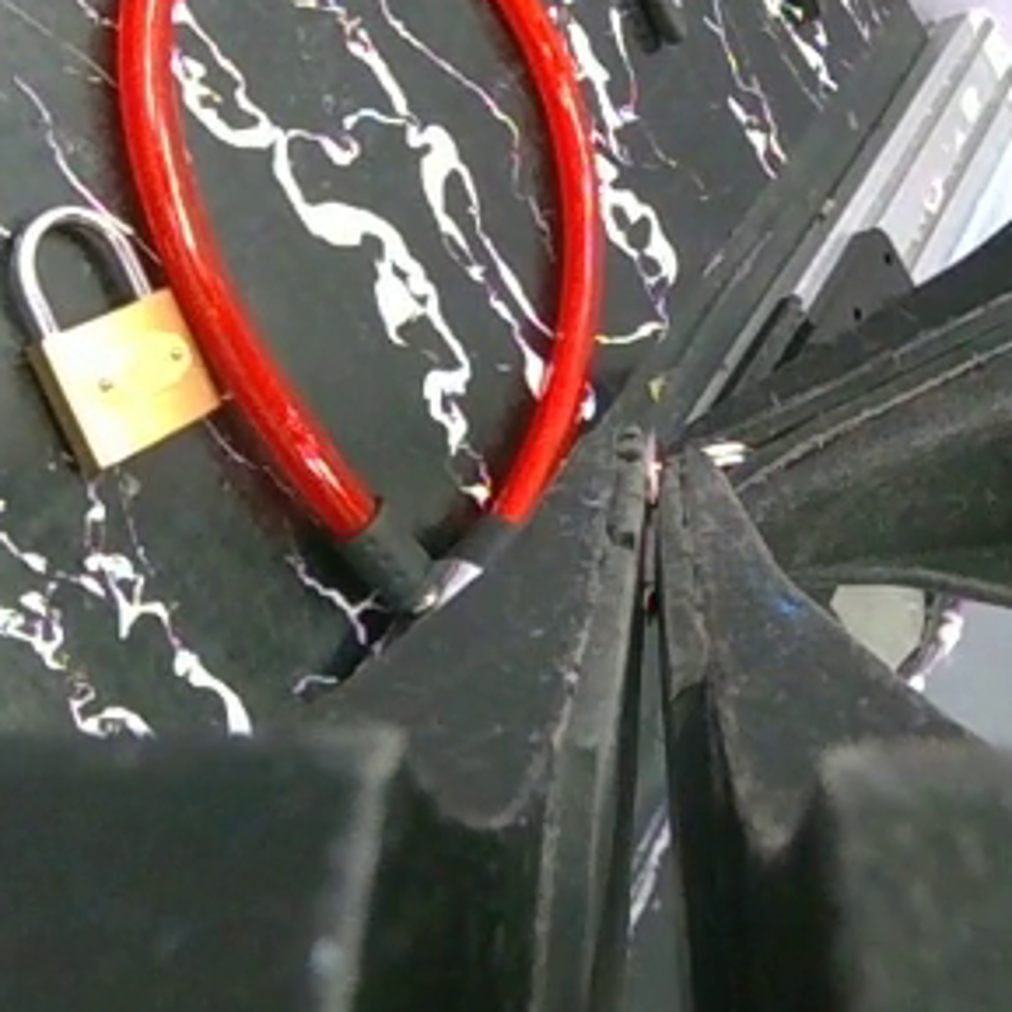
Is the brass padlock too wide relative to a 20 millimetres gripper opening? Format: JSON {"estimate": true}
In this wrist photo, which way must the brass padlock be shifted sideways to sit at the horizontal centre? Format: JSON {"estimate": "right"}
